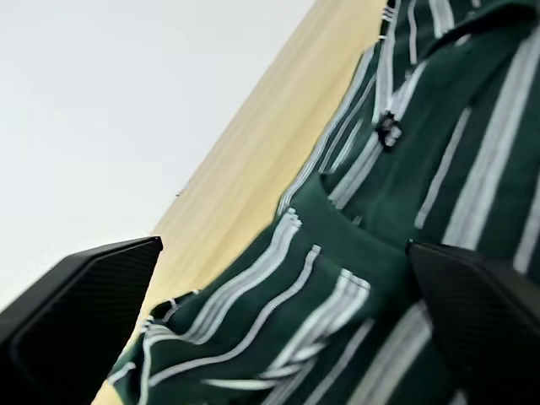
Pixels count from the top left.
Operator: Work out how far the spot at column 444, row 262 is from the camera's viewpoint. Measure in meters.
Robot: 0.067
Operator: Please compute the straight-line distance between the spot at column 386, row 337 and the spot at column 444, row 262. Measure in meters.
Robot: 0.030
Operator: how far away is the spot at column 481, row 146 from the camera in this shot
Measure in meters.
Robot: 0.109
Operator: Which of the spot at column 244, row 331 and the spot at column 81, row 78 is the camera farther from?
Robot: spot at column 81, row 78
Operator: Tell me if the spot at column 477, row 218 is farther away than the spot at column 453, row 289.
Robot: Yes
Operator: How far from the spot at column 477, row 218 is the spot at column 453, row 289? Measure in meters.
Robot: 0.051
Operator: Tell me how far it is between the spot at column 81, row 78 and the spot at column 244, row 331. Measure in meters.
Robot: 0.661
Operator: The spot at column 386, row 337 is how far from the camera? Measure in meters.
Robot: 0.080
